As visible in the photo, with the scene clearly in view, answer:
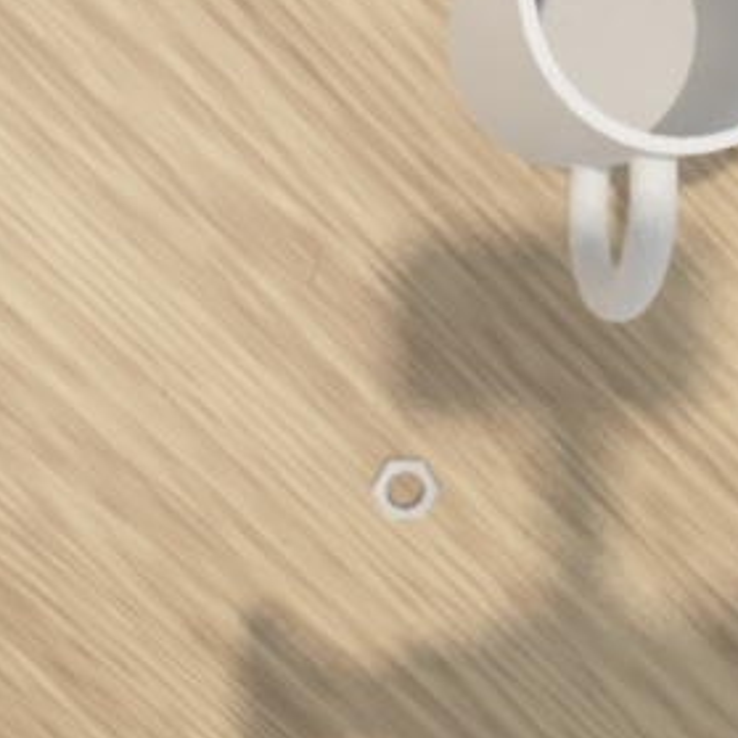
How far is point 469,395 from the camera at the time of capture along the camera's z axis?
393 millimetres

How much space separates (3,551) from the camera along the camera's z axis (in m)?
0.387

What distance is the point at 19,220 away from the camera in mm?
378

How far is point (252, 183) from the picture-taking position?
1.254ft

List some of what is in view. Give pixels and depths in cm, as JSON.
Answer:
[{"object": "nut", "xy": [419, 501], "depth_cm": 38.9}, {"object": "mug", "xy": [657, 9], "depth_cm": 38.2}]

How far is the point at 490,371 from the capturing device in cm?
39.3

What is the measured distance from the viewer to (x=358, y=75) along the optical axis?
0.382 m
